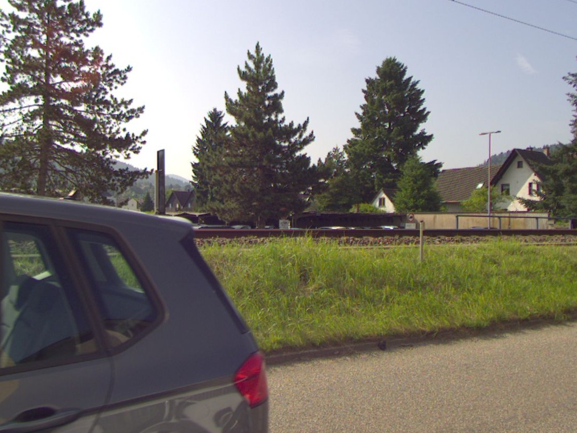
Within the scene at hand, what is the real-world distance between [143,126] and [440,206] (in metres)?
53.0

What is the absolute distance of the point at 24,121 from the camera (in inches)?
926

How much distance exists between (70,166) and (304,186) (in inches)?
479

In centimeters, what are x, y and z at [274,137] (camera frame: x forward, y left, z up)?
(3023, 86, 411)

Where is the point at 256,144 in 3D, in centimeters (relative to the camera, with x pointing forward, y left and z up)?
(2883, 175, 353)

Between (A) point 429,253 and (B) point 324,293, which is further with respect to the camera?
(A) point 429,253

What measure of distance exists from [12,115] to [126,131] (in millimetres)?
4746

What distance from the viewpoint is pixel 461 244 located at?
1096 cm

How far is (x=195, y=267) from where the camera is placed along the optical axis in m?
3.02

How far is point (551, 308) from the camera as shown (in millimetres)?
9101

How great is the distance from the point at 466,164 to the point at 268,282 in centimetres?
7708

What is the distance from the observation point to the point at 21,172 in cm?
2215

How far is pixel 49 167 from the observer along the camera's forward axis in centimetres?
2266

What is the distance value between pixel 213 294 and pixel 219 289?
56mm

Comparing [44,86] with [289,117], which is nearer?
[44,86]

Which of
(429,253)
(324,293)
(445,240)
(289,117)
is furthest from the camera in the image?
(289,117)

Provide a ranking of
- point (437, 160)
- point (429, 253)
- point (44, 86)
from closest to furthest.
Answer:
point (429, 253)
point (44, 86)
point (437, 160)

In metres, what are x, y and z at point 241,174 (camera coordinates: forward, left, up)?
(31.08, 2.69, 2.26)

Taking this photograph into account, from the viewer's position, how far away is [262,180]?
3038cm

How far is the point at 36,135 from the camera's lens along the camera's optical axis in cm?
2008

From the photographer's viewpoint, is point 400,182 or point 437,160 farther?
point 437,160

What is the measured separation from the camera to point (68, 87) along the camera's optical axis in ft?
80.2

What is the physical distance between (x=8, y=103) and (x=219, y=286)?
75.3 ft
